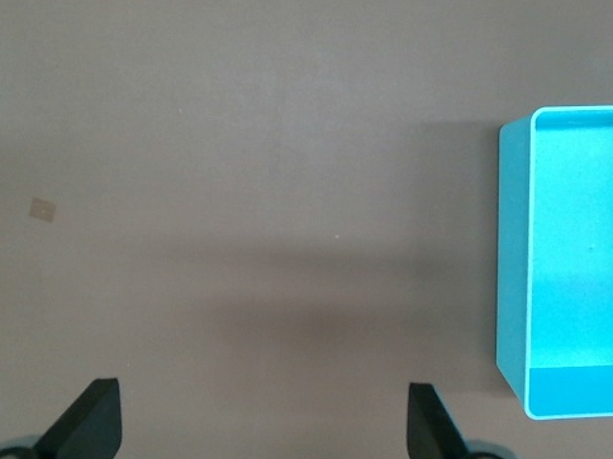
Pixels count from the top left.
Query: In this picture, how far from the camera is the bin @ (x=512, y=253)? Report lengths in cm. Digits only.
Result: 54.2
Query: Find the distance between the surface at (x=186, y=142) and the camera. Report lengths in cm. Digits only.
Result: 57.3
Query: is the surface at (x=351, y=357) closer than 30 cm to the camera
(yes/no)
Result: No.
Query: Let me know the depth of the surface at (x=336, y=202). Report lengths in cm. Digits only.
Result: 58.4
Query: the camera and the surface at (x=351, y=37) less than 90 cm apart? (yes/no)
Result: Yes.
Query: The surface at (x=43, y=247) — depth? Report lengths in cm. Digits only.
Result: 58.9
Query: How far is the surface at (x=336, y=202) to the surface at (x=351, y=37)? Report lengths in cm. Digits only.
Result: 19.2
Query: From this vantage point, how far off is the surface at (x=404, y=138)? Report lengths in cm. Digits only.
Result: 57.4
